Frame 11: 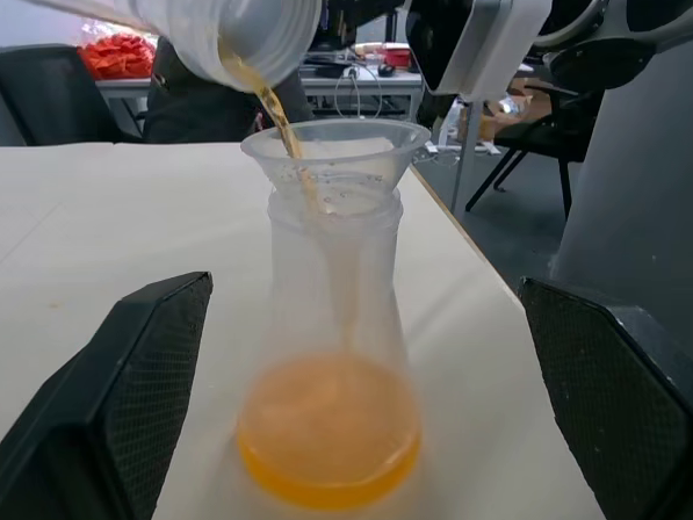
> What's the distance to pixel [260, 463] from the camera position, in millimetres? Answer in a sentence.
Relative to the camera, pixel [260, 463] sits at a depth of 219 mm.
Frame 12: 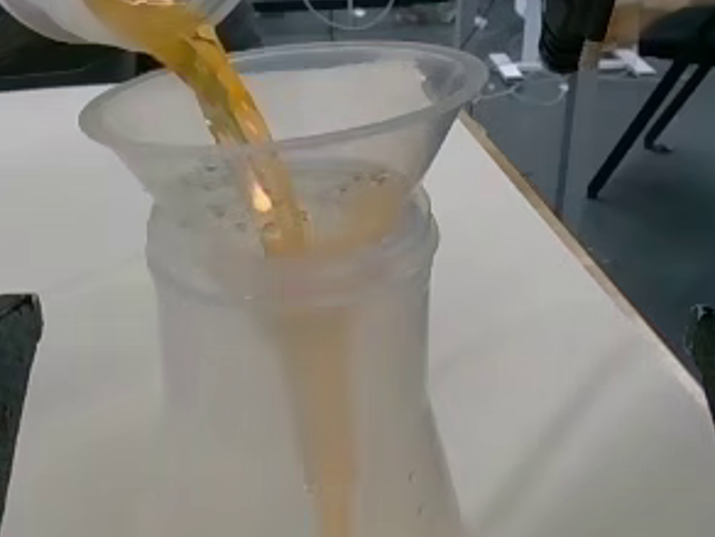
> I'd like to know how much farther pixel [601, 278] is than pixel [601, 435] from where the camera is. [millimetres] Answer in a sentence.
The range offset of pixel [601, 278] beyond pixel [601, 435] is 98 mm.
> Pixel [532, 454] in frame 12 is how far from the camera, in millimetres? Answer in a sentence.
In camera coordinates, pixel [532, 454] in frame 12 has a depth of 337 mm.
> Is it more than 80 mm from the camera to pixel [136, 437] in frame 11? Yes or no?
No
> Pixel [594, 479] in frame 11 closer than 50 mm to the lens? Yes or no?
No
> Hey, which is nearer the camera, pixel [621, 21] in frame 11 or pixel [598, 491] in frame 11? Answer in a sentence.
Looking at pixel [621, 21] in frame 11 and pixel [598, 491] in frame 11, what sits nearer the lens is pixel [598, 491] in frame 11.
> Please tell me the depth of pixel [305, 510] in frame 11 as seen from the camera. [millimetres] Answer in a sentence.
The depth of pixel [305, 510] in frame 11 is 205 mm.
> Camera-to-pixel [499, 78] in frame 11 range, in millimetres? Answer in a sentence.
Looking through the camera, pixel [499, 78] in frame 11 is about 182 mm away.
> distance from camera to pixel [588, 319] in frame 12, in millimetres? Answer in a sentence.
The image puts pixel [588, 319] in frame 12 at a depth of 420 mm.
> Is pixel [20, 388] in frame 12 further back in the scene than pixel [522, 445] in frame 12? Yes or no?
No
